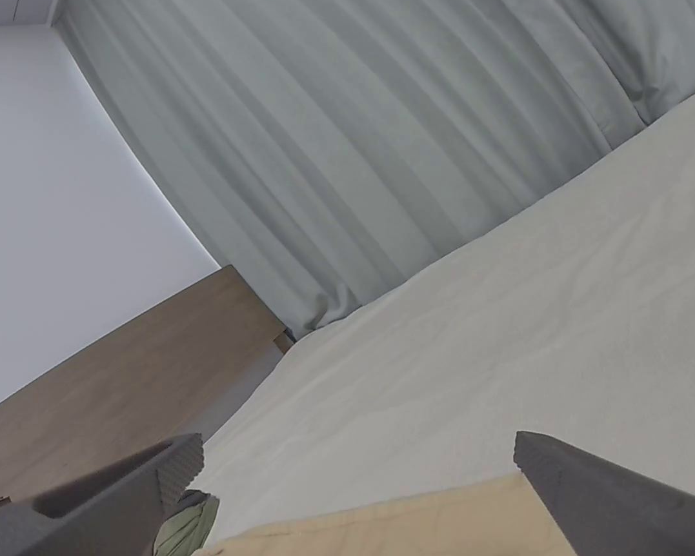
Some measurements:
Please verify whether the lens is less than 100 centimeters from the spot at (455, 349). Yes
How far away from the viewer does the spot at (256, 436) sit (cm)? 71.0 centimeters.
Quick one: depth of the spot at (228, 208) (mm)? The spot at (228, 208) sits about 1329 millimeters away.
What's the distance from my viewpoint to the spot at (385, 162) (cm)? Roughly 101.7 centimeters.
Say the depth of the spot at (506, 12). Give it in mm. Roughly 685 millimeters.
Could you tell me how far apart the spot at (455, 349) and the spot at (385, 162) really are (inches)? ~28.3 inches
